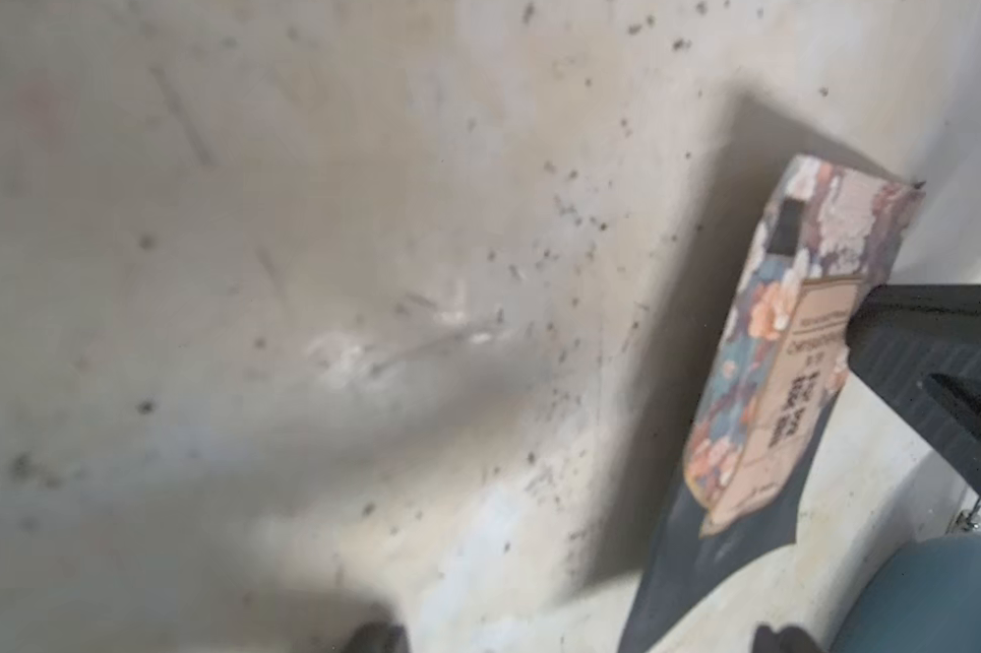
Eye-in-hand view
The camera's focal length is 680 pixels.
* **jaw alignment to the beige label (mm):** right: 48 and up: 7
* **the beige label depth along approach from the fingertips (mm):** 49
